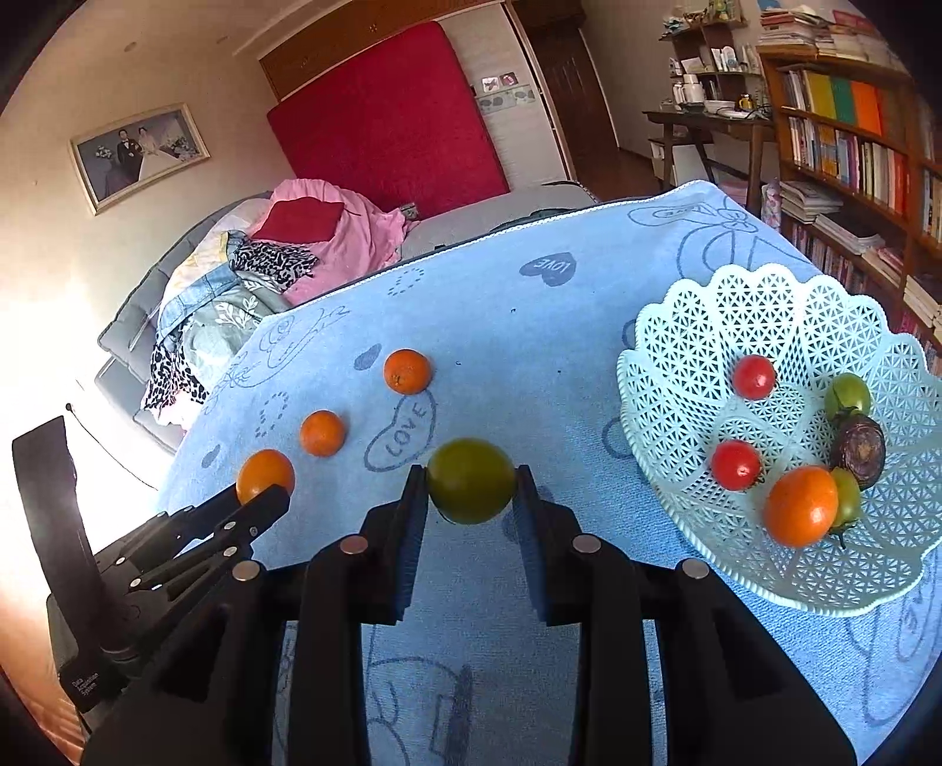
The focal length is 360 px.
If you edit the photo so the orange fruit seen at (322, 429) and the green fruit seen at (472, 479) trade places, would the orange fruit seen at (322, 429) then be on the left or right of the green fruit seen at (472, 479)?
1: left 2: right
2: right
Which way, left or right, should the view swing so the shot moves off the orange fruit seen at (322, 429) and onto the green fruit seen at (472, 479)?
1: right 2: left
1: right
